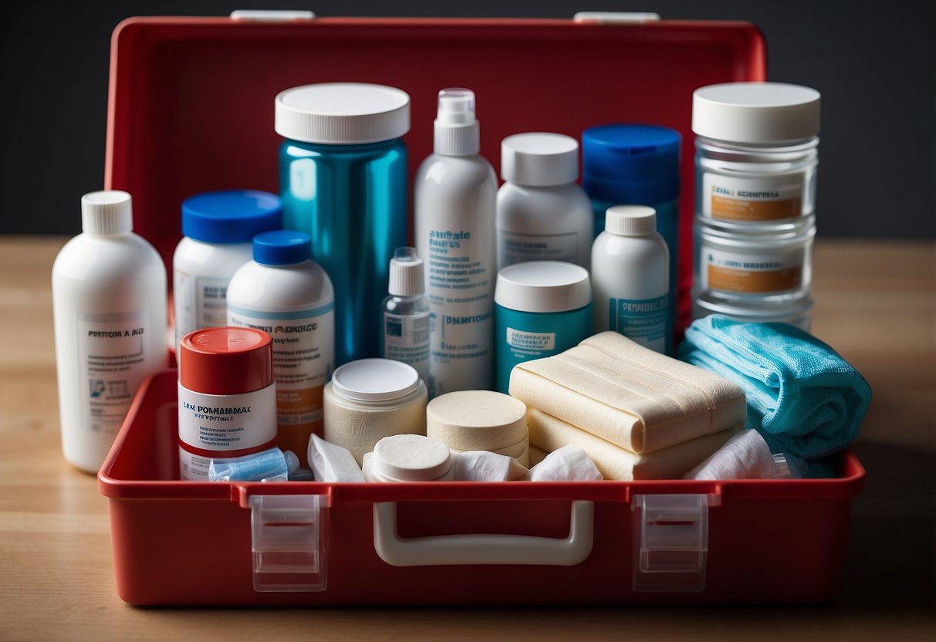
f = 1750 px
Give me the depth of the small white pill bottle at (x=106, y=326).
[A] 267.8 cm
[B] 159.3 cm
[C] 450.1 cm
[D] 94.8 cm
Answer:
D
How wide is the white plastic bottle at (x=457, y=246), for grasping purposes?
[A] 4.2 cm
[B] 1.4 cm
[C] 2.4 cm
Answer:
A
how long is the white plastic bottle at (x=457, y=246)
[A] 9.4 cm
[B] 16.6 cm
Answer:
B
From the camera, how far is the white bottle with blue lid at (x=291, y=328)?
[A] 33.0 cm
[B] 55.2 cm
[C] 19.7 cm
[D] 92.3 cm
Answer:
D
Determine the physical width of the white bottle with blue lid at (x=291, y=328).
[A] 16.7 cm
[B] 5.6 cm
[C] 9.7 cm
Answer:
B
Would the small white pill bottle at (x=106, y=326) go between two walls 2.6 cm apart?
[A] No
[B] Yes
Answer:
A
